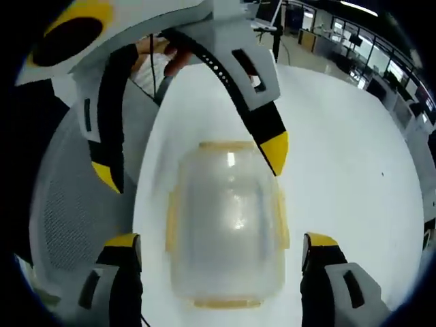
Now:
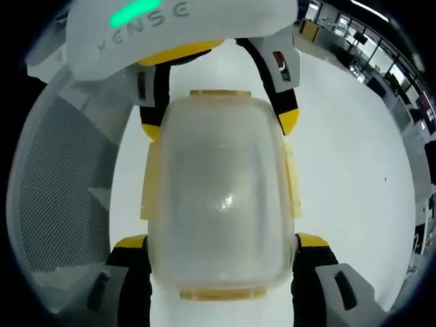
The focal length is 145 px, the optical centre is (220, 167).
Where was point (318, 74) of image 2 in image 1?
[311, 86]
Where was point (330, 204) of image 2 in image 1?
[322, 196]
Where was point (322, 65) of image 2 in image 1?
[317, 76]
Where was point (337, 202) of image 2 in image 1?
[330, 194]
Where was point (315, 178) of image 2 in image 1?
[306, 174]
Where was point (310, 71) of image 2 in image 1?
[303, 84]
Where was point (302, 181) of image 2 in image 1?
[295, 177]
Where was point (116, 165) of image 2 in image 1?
[142, 170]
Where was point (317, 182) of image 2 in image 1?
[309, 177]
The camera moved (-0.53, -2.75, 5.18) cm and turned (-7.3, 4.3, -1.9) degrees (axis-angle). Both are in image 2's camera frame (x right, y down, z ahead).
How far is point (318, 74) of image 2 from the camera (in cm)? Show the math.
In image 1: (311, 86)
Lens distortion: too large to triangulate
Estimated depth ≈ 29.0 cm
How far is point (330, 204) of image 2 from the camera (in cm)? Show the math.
In image 1: (322, 196)
Lens distortion: too large to triangulate
Estimated depth ≈ 16.6 cm
